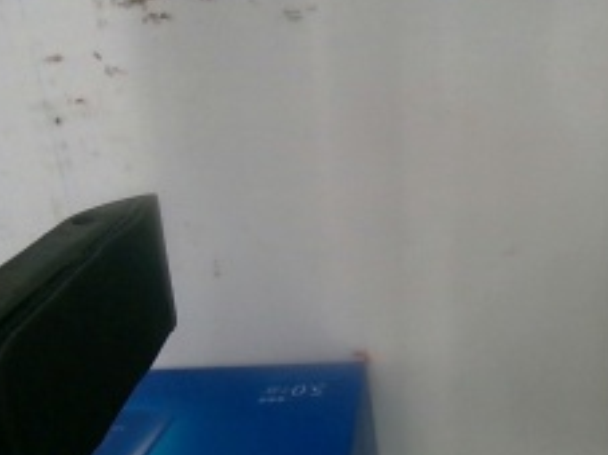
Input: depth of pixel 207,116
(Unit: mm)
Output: around 310 mm
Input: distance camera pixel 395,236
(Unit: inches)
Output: around 12.2 in
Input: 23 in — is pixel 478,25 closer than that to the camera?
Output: yes
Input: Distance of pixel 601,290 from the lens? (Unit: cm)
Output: around 29.9 cm
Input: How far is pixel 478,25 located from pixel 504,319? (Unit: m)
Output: around 0.159 m
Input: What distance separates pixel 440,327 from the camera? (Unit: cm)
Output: around 32.2 cm
